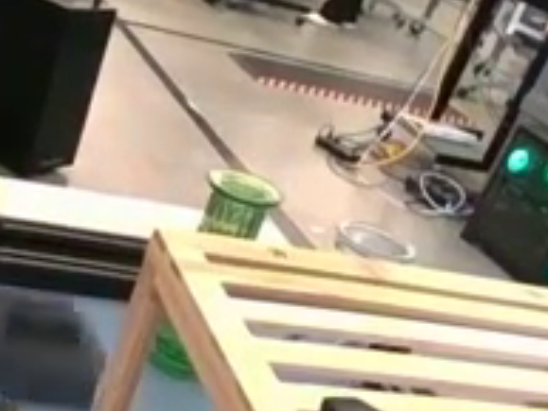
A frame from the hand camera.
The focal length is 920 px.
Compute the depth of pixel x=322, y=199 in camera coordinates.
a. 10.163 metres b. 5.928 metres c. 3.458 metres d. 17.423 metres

c

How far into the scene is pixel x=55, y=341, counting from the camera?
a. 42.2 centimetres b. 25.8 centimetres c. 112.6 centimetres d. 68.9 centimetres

b

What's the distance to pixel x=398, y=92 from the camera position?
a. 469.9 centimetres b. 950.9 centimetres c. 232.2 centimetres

a

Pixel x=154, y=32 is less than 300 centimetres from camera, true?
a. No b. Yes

a

